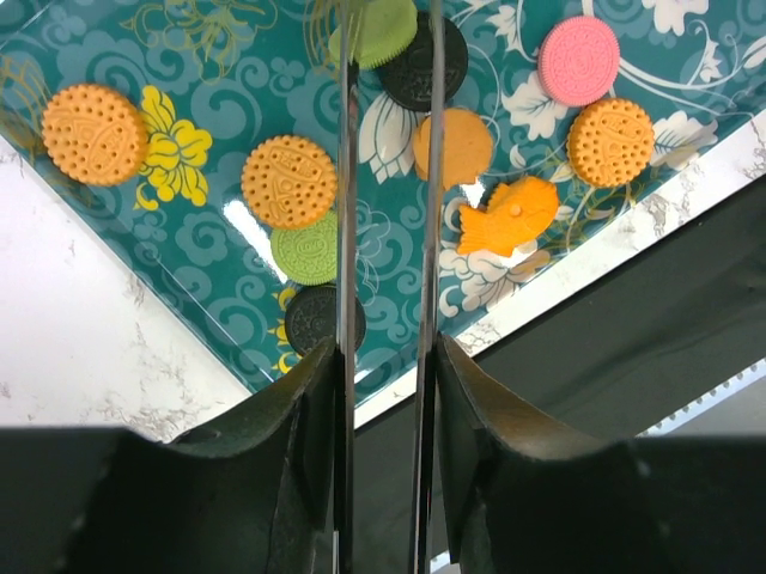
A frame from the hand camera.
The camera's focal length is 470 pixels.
If the black cookie @ [405, 77] were picked up and set down at the orange cookie @ [93, 130], it would have traveled across the image to the left.
To place the orange cookie @ [93, 130] at the teal floral tray @ [224, 74], the robot would have to move it horizontally to the right in the image.
